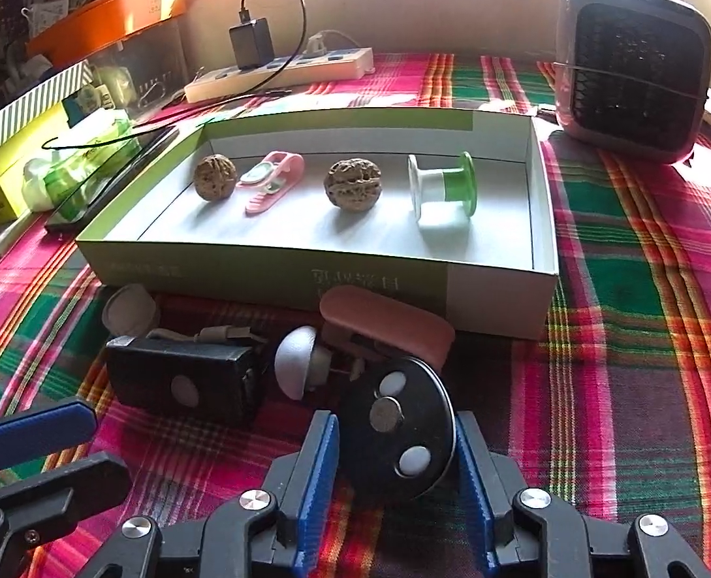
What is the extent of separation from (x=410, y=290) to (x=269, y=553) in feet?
0.328

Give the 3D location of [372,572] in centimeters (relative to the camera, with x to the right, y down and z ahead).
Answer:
(0.3, 8.2, 9.6)

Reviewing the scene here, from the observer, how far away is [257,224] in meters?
0.225

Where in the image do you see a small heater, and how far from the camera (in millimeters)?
[631,70], 194 millimeters

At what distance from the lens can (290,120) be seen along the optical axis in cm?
26.4

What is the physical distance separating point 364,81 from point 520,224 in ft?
1.013

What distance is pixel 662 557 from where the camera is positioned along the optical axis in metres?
0.045

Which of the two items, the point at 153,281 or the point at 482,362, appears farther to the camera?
the point at 153,281

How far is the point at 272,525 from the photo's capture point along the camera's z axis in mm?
72

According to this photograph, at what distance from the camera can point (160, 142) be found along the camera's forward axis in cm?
34.7

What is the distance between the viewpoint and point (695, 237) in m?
0.174

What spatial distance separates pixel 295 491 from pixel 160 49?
0.708m

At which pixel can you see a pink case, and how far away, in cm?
(386,318), 13.6 cm

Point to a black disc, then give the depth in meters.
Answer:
(392, 452), 0.104 meters

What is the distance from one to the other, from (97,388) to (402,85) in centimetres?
38.7

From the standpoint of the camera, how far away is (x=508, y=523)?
65 millimetres

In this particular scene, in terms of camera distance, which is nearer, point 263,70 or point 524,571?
point 524,571

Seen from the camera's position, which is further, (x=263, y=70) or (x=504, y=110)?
(x=263, y=70)

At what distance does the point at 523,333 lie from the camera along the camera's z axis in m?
0.142

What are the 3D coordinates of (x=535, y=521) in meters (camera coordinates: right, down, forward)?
(0.035, 0.046, 0.064)
